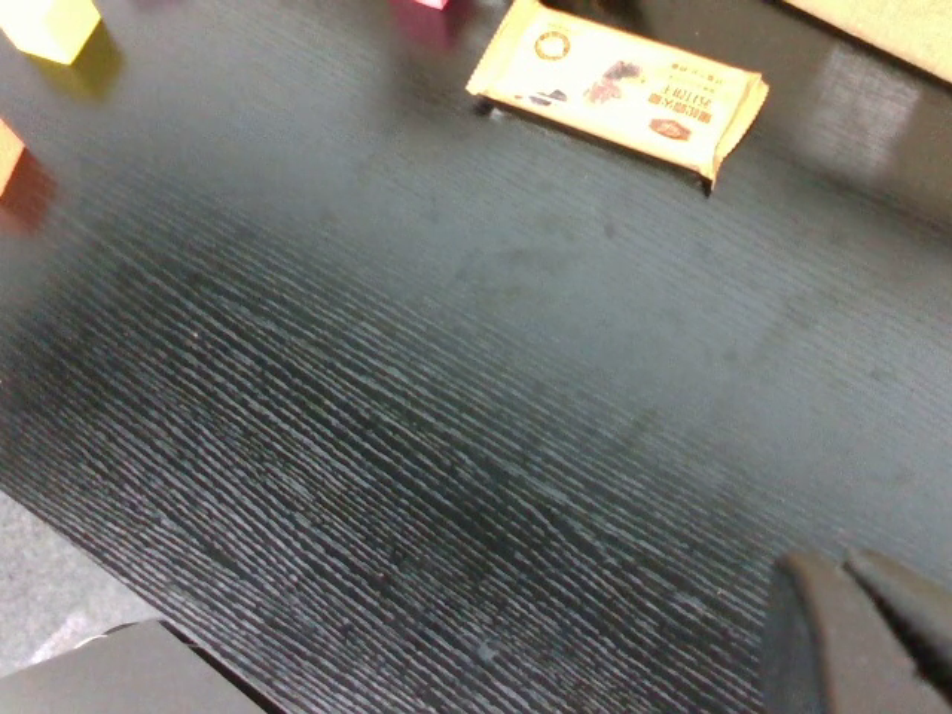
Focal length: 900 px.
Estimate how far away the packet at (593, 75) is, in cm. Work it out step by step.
Real size ≈ 13.9 cm
Edge pixels: (494, 38), (746, 132)
Size in the image = √((746 - 494)² + (132 - 38)²) = 269 px
Depth = focal length · real size / size in the image = 900 · 13.9 / 269 = 46.5 cm
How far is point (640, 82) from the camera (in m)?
0.459
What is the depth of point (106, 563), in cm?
40.8
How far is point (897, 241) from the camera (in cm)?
43.6
